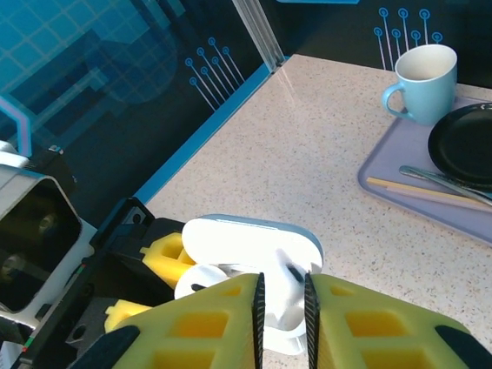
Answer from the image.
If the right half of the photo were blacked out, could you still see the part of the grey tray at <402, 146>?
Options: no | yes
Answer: no
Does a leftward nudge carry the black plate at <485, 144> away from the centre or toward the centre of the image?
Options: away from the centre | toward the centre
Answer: toward the centre
